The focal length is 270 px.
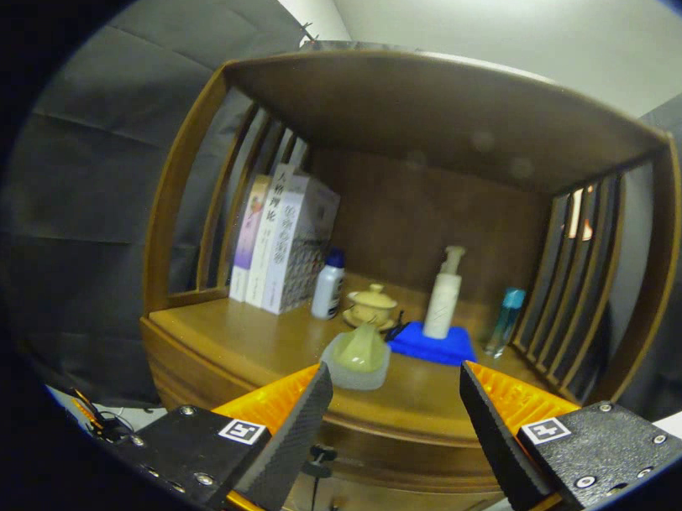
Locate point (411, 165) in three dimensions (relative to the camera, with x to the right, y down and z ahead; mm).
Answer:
(137, -209, 515)

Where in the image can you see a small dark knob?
[322,451]

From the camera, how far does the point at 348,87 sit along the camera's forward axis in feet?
0.939

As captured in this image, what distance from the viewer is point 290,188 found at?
409 mm

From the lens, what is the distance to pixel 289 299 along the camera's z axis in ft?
1.491

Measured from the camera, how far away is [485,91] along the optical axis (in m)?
0.210

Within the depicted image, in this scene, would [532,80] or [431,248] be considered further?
[431,248]

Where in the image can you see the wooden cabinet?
(387, 473)

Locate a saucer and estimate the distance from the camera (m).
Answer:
(351, 320), 0.432 m

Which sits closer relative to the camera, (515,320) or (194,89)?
(515,320)

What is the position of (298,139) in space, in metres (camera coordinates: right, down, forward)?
(-0.096, -0.267, 0.514)

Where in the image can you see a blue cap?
(335, 258)

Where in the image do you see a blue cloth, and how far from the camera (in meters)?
[437, 346], 0.358 meters

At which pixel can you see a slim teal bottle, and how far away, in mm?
(505,321), 383 mm

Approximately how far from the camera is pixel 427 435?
183mm

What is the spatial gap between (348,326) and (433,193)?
1.077 feet

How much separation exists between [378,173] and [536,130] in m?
0.335

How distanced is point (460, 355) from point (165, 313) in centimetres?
41.3

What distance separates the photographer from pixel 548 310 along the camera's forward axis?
360 millimetres

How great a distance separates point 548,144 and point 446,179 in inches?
9.49

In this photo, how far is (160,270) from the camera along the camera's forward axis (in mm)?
303

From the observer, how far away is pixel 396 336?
39.1cm

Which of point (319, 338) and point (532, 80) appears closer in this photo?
point (532, 80)
